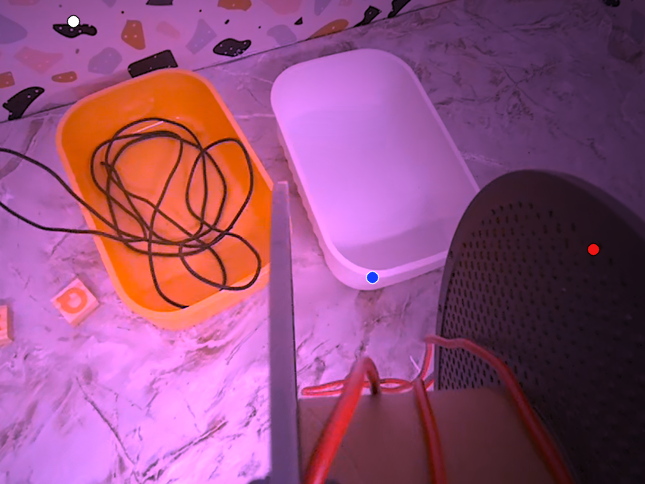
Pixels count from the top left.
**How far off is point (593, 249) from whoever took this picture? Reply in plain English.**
It's 10.6 cm away.

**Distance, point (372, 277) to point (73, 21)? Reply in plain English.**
approx 39.2 cm

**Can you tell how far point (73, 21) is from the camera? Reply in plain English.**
53.7 cm.

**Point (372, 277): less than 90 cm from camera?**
Yes.

